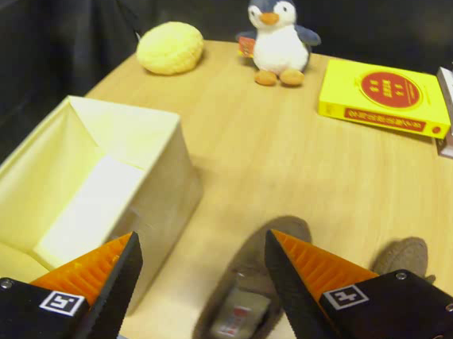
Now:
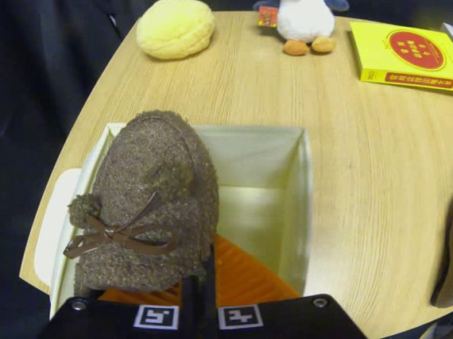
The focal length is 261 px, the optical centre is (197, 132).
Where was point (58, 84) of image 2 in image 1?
[79, 82]
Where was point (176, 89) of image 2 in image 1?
[153, 98]
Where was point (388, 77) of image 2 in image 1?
[347, 113]
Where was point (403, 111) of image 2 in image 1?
[355, 147]
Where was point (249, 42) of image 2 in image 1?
[230, 69]
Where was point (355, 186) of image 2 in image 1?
[268, 205]
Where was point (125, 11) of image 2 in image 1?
hidden
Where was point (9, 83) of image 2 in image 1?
[35, 72]
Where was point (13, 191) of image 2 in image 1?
hidden
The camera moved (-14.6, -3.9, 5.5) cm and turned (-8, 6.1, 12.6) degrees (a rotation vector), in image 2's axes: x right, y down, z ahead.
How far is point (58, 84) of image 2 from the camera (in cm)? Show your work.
Same point in image 1: (79, 82)
Lens distortion: too large to triangulate
Depth ≈ 88.6 cm
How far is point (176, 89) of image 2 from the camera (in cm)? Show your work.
Same point in image 1: (153, 98)
Lens distortion: too large to triangulate
Depth ≈ 49.6 cm
